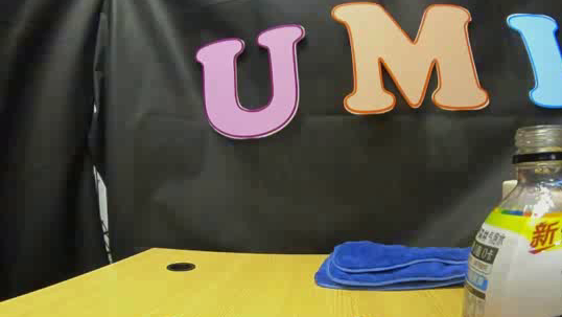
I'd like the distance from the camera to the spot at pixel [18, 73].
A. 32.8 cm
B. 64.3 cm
B
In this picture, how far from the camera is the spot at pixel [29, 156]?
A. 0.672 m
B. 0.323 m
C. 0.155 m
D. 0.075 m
A
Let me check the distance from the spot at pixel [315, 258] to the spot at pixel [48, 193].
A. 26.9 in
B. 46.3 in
A
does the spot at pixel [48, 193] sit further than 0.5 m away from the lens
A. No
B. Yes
B
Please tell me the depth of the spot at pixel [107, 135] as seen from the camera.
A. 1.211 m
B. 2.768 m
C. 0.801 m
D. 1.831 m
C
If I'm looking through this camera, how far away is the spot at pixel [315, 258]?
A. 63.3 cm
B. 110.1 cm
A
